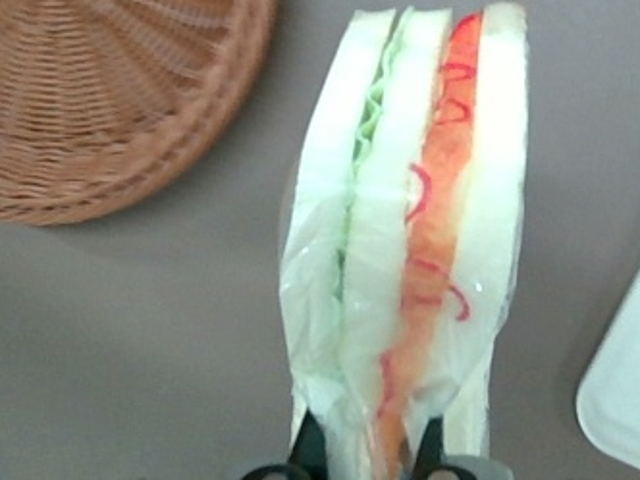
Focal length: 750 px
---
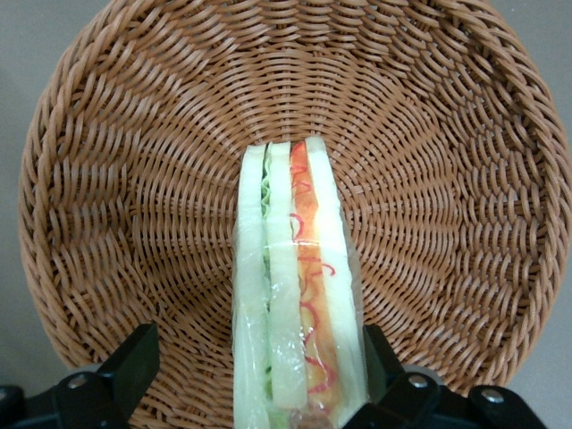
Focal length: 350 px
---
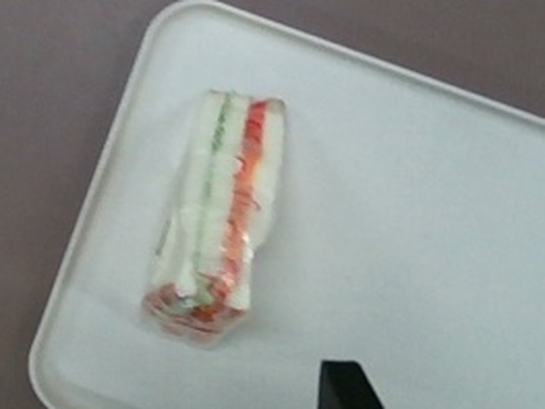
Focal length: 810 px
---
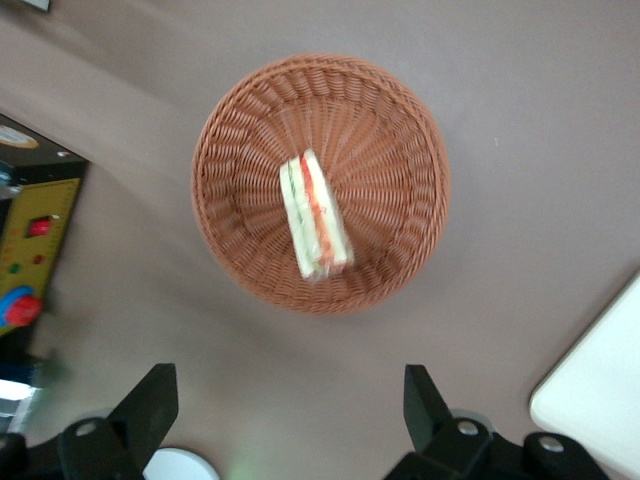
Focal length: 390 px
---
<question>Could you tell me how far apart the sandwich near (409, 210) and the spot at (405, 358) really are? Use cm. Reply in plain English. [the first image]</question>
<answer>Taking depth into account, the sandwich near (409, 210) and the spot at (405, 358) are 2.8cm apart.</answer>
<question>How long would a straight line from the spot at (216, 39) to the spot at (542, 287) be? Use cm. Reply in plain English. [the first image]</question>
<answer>The distance of the spot at (216, 39) from the spot at (542, 287) is about 24.4cm.</answer>
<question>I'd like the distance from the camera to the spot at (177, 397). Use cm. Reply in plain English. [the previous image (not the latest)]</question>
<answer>From the lens, the spot at (177, 397) is about 49.5cm away.</answer>
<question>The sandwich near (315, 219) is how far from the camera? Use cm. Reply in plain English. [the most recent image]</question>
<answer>Relative to the camera, the sandwich near (315, 219) sits at a depth of 40.5cm.</answer>
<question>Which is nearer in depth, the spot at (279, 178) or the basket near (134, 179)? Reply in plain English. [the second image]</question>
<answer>Of the spot at (279, 178) and the basket near (134, 179), the one in front from the camera's view is the spot at (279, 178).</answer>
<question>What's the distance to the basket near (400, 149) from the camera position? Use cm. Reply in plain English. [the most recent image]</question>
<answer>Looking through the camera, the basket near (400, 149) is about 45.4cm away.</answer>
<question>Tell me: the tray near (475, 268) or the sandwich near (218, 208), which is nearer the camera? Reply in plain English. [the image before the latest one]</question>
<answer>Between the tray near (475, 268) and the sandwich near (218, 208), the one more in the foreground is the sandwich.</answer>
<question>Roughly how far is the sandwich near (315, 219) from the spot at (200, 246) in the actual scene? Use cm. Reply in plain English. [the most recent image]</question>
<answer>As the crow flies, the sandwich near (315, 219) to the spot at (200, 246) is 20.0cm.</answer>
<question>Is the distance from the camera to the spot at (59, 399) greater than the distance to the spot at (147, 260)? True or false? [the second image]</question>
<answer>False</answer>
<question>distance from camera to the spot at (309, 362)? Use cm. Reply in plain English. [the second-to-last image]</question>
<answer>The spot at (309, 362) has a depth from the camera of 50.3cm.</answer>
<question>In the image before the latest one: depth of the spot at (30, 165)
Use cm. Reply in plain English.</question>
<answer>The spot at (30, 165) lies at roughly 47.6cm from the camera.</answer>
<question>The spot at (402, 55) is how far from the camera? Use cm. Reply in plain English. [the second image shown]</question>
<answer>Looking through the camera, the spot at (402, 55) is about 20.6cm away.</answer>
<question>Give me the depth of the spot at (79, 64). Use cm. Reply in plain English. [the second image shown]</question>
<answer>The camera sees the spot at (79, 64) at a depth of 16.8cm.</answer>
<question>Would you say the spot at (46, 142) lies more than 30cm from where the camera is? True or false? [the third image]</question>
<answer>True</answer>
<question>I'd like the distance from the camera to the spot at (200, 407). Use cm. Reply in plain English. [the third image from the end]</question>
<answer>The depth of the spot at (200, 407) is 20.5cm.</answer>
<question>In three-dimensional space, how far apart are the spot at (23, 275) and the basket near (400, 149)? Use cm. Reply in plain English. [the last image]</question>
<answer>Between the spot at (23, 275) and the basket near (400, 149), the distance is 49.2cm.</answer>
